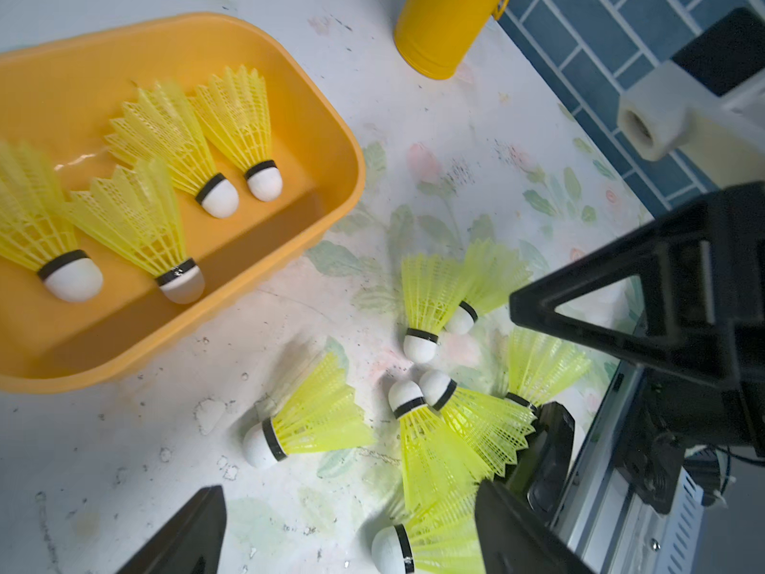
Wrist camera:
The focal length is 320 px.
gripper-frame offset to the yellow cup: 96 millimetres to the right / 183 millimetres up / 375 millimetres forward.
lateral correction for the shallow yellow-orange plastic storage box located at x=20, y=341: Left.
fingertips → the yellow-green shuttlecock located at x=317, y=423: 105 millimetres.
the shallow yellow-orange plastic storage box camera depth: 184 millimetres.
